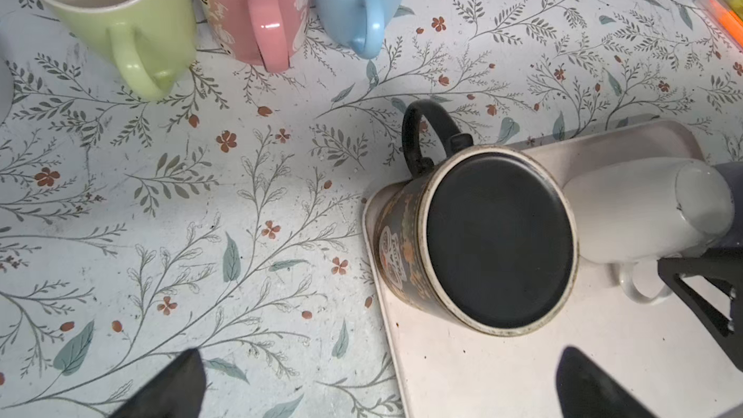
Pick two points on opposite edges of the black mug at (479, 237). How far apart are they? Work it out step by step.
Real span: about 9.8 cm
Edges: (458, 322), (502, 147)
Span in the image = sqrt((502 - 458)^2 + (322 - 147)^2) = 180 px
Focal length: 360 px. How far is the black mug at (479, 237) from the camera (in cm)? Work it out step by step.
Depth = focal length * real span / span in the image = 360 * 9.8 / 180 = 19.6 cm
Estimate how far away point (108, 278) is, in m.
0.258
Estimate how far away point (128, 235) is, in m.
0.267
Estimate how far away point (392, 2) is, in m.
0.281
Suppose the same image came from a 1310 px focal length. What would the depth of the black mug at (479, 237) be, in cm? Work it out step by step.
Depth = focal length * real span / span in the image = 1310 * 9.8 / 180 = 71.3 cm
